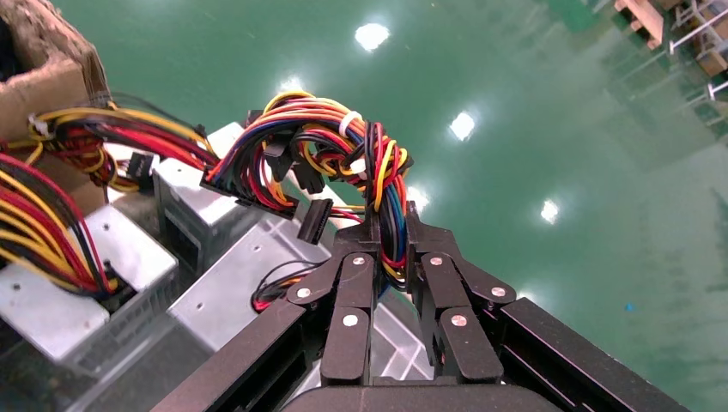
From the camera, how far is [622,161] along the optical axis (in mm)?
2121

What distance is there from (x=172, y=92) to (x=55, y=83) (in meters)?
1.095

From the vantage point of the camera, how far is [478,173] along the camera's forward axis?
5.320 feet

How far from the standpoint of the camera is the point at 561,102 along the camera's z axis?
2089 millimetres

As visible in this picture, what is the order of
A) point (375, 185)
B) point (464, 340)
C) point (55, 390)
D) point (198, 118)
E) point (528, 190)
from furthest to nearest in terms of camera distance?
point (528, 190) > point (198, 118) > point (55, 390) > point (375, 185) > point (464, 340)

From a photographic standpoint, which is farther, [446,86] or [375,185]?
[446,86]

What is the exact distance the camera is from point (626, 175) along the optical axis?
2.077 m

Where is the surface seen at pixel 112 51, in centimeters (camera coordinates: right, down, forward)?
(-79.1, -49.6, 115.4)

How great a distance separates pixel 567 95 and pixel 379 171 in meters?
2.396

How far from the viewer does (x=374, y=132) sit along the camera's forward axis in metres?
0.138

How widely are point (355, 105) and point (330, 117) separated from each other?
1401 mm

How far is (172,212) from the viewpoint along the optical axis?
0.929ft

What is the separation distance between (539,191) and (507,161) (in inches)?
8.16

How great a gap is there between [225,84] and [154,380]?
1.160 m

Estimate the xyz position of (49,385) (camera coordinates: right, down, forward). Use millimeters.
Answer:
(-245, 136, 287)

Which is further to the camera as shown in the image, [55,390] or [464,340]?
[55,390]

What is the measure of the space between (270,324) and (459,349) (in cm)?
4.3

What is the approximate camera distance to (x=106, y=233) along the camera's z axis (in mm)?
219

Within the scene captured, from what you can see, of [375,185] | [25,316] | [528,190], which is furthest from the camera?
[528,190]

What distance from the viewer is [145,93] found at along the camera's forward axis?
113.8 cm

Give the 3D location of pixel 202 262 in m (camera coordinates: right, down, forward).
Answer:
(-0.137, 0.043, 0.312)

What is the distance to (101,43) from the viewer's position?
1151 mm
